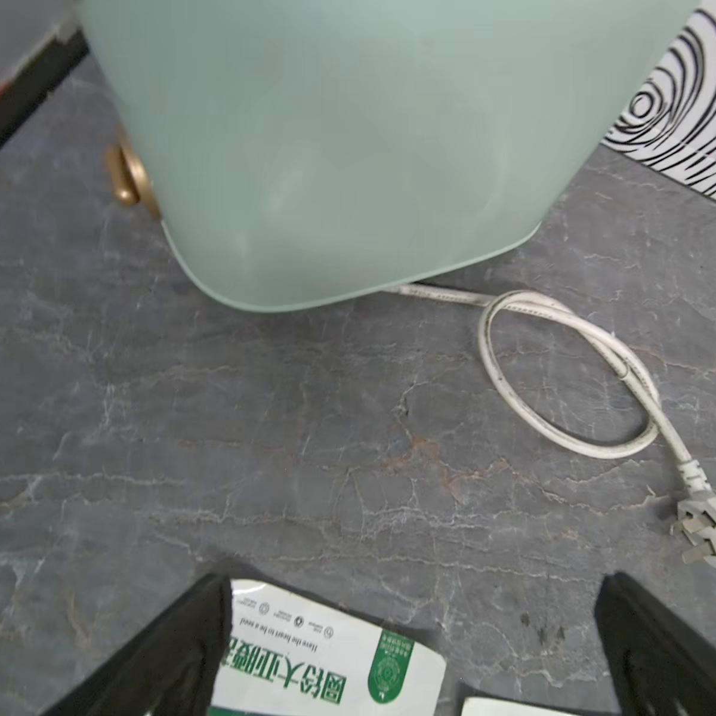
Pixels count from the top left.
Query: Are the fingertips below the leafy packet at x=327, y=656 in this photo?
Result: No
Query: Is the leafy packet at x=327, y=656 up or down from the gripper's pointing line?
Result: Down
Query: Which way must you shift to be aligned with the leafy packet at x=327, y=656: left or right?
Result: Left
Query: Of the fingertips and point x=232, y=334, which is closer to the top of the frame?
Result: Point x=232, y=334
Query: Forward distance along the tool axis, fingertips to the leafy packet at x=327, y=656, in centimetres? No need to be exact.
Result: About 4 cm
